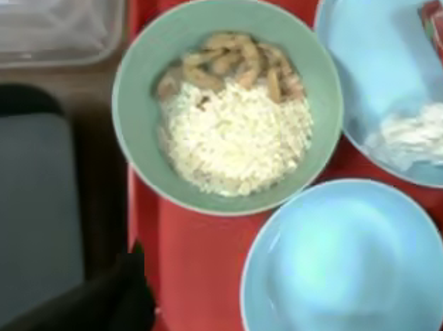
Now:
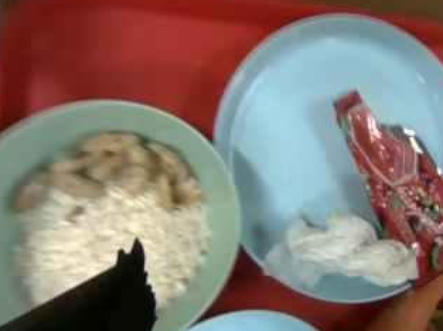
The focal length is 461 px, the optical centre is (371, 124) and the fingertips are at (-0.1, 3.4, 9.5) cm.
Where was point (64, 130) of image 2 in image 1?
[191, 29]
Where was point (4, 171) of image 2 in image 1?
[147, 65]
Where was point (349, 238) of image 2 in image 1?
[438, 123]
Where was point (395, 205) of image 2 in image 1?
out of view
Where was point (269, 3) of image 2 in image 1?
out of view
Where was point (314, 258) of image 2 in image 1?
[408, 140]
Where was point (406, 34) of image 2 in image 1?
out of view
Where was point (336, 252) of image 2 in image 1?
[427, 135]
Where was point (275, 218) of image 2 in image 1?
[369, 113]
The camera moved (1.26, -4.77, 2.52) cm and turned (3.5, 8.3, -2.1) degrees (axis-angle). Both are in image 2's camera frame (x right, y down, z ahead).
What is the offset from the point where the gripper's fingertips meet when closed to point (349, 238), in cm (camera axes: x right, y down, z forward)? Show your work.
Match in image 1: (438, 123)
Lens distortion: small
With the camera's turn undone = (438, 123) rotated by (-3.5, -8.3, 2.1) degrees = (370, 152)
Shift in y = 152 - 238 = -86 px
Pixels from centre = 152 - 124 = 28 px
Depth = (focal length * move down - pixels from centre * move ahead) / shift = (461 * (-4.77) - 28 * 2.52) / (-86) = (-2198.97 - 70.56) / (-86) = -2269.53 / (-86) = 26.4 cm
Right of the camera = (x - centre x) * depth / focal length = (349 - 371) * 26.4 / 461 = -1.3 cm
Down from the camera = (y - centre y) * depth / focal length = (238 - 124) * 26.4 / 461 = 6.5 cm
From the fingertips = (right, down, depth) - fingertips = (-1.3, 6.5, 26.4) - (-0.1, 3.4, 9.5) = (-1.2, 3.1, 16.9) cm
Would closing now pinch that exact spot? no
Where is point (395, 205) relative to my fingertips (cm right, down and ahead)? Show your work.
Match in image 1: out of view, so can't triangulate
Estimated depth: about 30.8 cm
Right of the camera = (x - centre x) * depth / focal length = (395 - 371) * 30.8 / 461 = 1.6 cm
Down from the camera = (y - centre y) * depth / focal length = (205 - 124) * 30.8 / 461 = 5.4 cm
From the fingertips = (right, down, depth) - fingertips = (1.6, 5.4, 30.8) - (-0.1, 3.4, 9.5) = (1.7, 2.0, 21.3) cm
Would closing now pinch that exact spot? no
